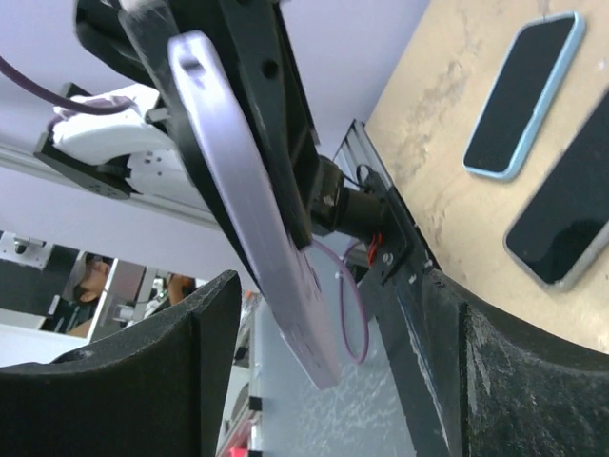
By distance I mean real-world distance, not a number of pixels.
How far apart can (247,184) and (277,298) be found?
4.3 centimetres

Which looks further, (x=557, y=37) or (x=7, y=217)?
(x=7, y=217)

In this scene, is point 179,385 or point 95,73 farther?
point 95,73

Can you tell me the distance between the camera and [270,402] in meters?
0.770

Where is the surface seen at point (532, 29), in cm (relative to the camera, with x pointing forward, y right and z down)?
(37.3, 21.5, -18.7)

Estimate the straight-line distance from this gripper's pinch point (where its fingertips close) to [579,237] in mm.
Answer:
216

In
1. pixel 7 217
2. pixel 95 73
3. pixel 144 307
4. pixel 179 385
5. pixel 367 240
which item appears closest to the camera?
pixel 179 385

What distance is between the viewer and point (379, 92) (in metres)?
0.759

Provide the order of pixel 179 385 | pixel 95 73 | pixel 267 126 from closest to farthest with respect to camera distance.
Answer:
1. pixel 179 385
2. pixel 267 126
3. pixel 95 73

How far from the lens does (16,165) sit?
0.792m

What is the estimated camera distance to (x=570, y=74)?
33.1 centimetres

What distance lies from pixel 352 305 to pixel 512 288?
27.4cm

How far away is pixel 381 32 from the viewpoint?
2.261 ft

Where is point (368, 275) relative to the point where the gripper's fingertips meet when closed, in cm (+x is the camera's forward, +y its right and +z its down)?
(40.4, 7.7, 4.6)

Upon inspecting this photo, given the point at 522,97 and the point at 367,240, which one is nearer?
the point at 522,97

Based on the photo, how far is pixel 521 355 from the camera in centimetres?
7.0

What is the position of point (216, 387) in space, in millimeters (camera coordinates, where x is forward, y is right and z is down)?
(116, -24, 44)

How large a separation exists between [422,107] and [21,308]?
1.151m

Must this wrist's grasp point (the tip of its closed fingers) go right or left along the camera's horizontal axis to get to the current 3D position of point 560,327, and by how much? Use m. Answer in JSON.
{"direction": "right", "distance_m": 0.171}

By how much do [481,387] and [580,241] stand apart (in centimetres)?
23.8

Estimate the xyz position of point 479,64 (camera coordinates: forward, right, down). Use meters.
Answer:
(0.463, 0.202, -0.189)

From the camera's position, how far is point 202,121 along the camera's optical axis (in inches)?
4.42

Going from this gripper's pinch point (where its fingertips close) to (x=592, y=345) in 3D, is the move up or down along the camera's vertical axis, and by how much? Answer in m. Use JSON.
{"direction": "down", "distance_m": 0.058}

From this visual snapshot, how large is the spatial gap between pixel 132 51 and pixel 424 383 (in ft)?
1.179

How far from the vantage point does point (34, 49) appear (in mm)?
688

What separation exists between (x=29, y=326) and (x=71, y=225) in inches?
102.21

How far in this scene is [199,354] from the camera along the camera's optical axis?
0.102 meters
